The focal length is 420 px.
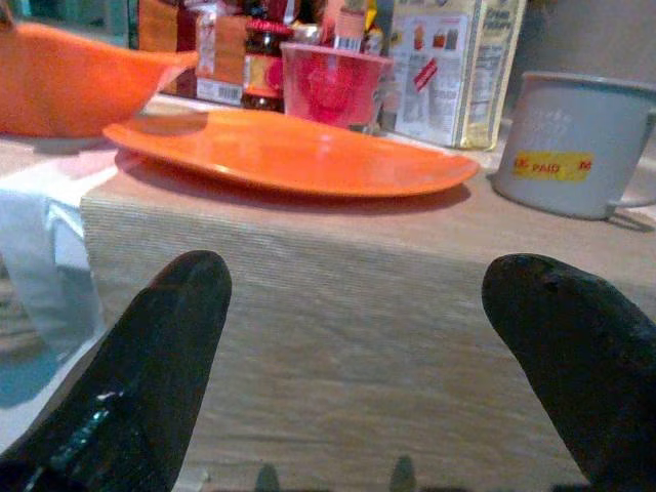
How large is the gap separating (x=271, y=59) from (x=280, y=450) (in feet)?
1.38

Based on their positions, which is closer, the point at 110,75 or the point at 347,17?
the point at 110,75

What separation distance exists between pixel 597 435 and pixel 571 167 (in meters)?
0.21

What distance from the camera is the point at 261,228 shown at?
0.562 ft

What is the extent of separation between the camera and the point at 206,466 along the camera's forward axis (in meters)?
0.25

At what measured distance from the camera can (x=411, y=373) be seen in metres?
0.20

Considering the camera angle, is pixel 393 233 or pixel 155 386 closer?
pixel 155 386

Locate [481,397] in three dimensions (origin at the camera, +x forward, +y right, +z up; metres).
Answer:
(0.202, 0.074, -0.074)

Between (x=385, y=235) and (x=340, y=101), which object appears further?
(x=340, y=101)

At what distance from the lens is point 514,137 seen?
267 millimetres

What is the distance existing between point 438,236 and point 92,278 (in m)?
0.16

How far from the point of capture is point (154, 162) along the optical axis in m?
0.23

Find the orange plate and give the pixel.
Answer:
[286,155]

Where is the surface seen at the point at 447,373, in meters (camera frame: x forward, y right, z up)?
(0.196, 0.056, -0.061)

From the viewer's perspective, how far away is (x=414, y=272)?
0.17 m

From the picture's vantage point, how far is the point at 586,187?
241 millimetres

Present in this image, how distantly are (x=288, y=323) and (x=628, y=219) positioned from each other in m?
0.23

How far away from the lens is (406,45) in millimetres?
487
